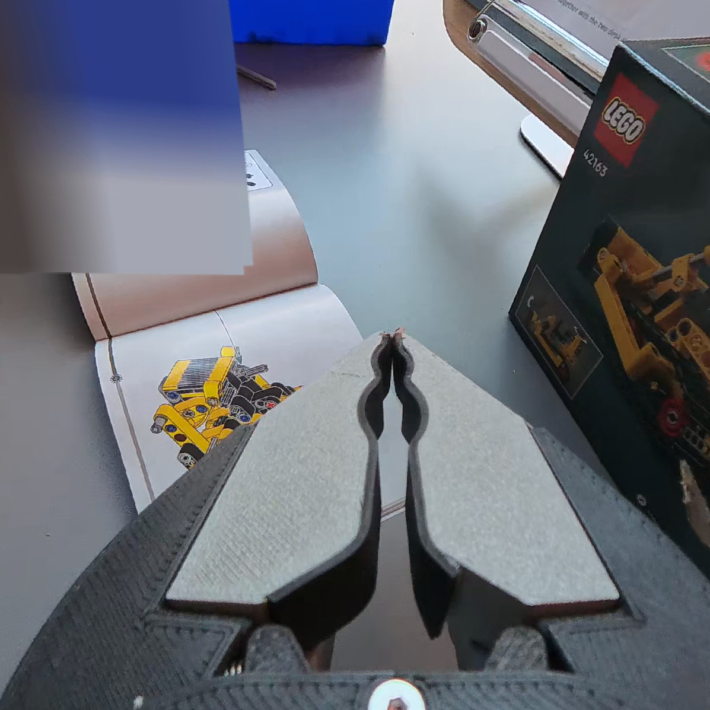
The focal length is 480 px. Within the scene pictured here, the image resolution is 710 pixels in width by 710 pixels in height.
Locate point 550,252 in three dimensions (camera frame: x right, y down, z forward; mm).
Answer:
(82, -42, 194)

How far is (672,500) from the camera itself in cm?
15.3

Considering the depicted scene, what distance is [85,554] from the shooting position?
16.0 cm

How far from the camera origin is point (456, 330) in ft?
0.757

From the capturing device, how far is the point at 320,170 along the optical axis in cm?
30.2

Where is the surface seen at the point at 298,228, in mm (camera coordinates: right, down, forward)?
(-25, -59, 235)

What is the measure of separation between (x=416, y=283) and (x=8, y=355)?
0.591 feet

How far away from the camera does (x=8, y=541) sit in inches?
6.38

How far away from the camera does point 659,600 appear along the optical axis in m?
0.060

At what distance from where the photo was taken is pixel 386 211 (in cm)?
28.3

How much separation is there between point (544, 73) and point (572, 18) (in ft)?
0.121

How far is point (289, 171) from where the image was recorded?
0.298 m

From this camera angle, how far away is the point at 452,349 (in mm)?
223

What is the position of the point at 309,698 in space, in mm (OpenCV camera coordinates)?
(-5, 37, 49)

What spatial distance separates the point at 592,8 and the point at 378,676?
295mm
